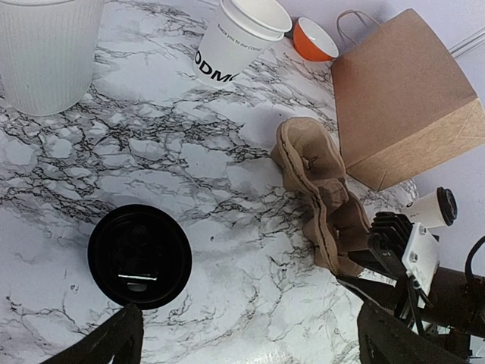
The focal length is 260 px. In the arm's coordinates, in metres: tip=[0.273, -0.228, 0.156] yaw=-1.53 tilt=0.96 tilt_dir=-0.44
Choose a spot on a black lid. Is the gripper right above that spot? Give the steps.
Black lid: pixel (139, 249)
Spot straight below the gripper: (166, 300)
Gap right in the picture ≈ -0.023 m
Gap up in the picture ≈ 0.043 m
Picture right, in the arm's axes = (cos(yaw), sin(yaw)) = (cos(-1.53), sin(-1.53)) = (0.041, -0.999)
Picture up, in the arm's axes = (-sin(yaw), cos(yaw)) = (0.999, 0.041)
Move = gap right · picture right + gap up · picture up = -0.023 · (0.041, -0.999) + 0.043 · (0.999, 0.041) = (0.042, 0.025) m
New position = tip + move = (0.273, -0.228) + (0.042, 0.025) = (0.315, -0.203) m
Distance to move = √(0.042² + 0.025²) = 0.049 m
Lined up (within 0.02 m)? 0.049 ≥ 0.02, so no
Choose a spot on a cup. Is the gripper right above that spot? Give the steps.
Cup: pixel (245, 26)
Spot straight below the gripper: (166, 300)
Gap right in the picture ≈ 0.026 m
Gap up in the picture ≈ 0.258 m
Picture right, in the arm's axes = (cos(yaw), sin(yaw)) = (cos(-1.53), sin(-1.53)) = (0.041, -0.999)
Picture up, in the arm's axes = (-sin(yaw), cos(yaw)) = (0.999, 0.041)
Move = gap right · picture right + gap up · picture up = 0.026 · (0.041, -0.999) + 0.258 · (0.999, 0.041) = (0.259, -0.015) m
New position = tip + move = (0.273, -0.228) + (0.259, -0.015) = (0.532, -0.243) m
Distance to move = √(0.259² + (-0.015)²) = 0.259 m
Lined up (within 0.02 m)? 0.259 ≥ 0.02, so no
